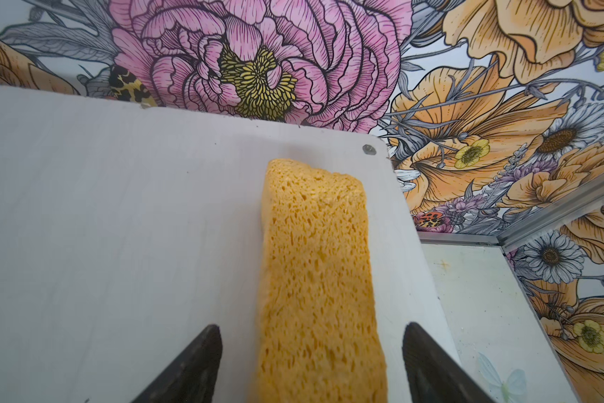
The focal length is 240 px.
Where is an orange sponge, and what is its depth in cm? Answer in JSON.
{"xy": [314, 255], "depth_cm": 10.8}
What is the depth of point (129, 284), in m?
0.11
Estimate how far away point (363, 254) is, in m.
0.11
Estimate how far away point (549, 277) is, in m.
0.60
